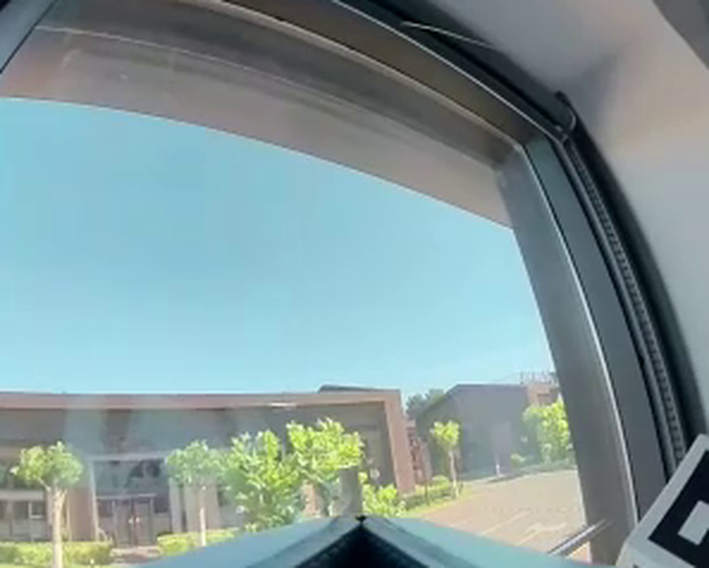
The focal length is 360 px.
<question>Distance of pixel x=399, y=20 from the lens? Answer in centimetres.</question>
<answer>40.1 cm</answer>
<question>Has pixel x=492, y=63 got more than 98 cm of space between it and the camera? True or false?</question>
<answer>false</answer>
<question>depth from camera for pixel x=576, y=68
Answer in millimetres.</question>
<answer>587 mm</answer>
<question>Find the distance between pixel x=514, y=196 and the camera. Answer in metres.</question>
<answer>0.620 m</answer>
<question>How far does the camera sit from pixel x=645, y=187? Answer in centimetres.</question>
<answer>54.5 cm</answer>
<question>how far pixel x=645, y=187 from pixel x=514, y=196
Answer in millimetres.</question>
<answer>242 mm</answer>
